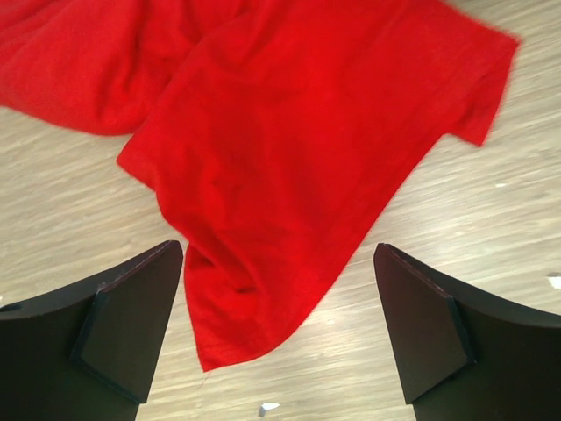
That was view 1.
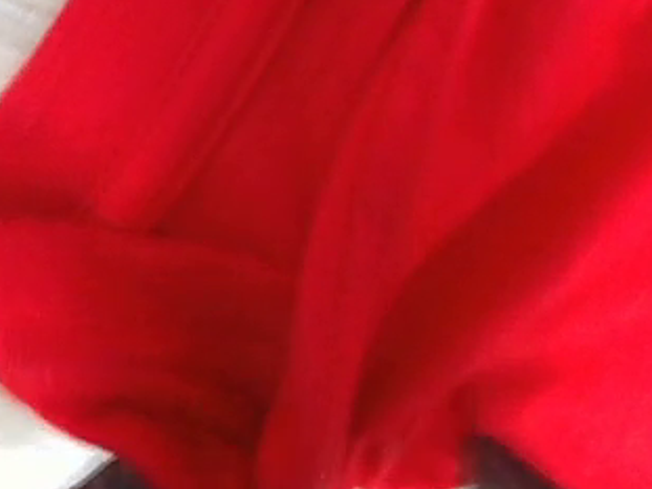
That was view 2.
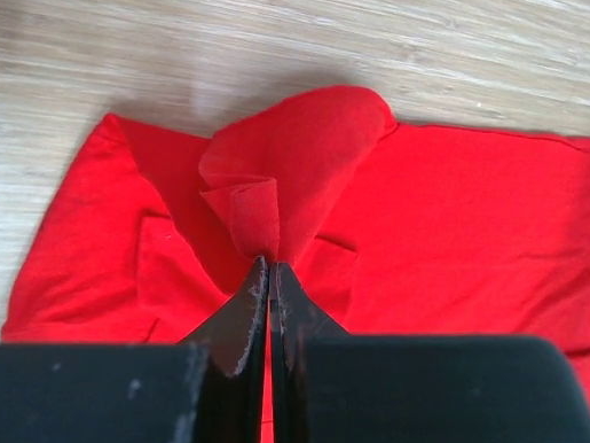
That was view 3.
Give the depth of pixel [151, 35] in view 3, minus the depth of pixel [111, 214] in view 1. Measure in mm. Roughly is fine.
-90 millimeters.
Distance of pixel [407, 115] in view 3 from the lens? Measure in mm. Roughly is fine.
327 millimeters.
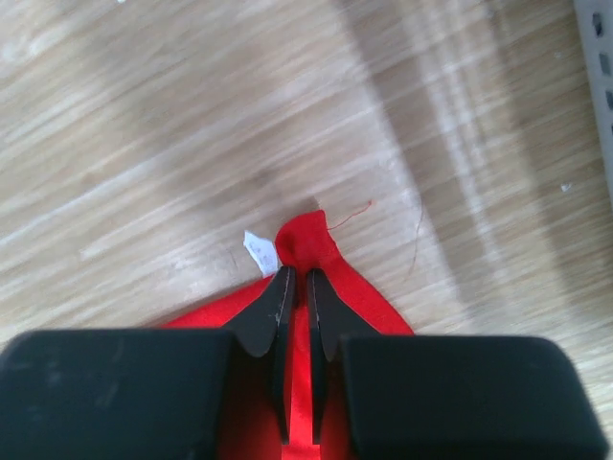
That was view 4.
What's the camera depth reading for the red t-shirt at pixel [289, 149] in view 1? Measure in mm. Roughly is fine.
307 millimeters.
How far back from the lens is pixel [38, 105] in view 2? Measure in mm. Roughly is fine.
124 millimeters.
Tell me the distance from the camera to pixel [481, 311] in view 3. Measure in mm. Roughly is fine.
423 millimeters.
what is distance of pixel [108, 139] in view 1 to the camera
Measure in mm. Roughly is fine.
341 millimeters.
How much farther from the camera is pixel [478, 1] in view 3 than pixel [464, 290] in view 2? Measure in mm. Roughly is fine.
174 millimeters.
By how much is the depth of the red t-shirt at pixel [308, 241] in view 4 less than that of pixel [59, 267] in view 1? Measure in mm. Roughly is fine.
216 millimeters.
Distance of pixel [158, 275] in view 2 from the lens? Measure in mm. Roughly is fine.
135 millimeters.
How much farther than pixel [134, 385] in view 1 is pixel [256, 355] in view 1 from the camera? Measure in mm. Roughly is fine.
220 millimeters.
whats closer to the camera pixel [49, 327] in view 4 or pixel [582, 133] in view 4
Pixel [582, 133] in view 4.
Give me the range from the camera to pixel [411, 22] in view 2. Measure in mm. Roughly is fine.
126 millimeters.
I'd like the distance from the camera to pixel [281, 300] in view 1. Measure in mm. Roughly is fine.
318 millimeters.
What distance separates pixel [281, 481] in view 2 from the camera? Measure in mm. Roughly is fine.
143 millimeters.
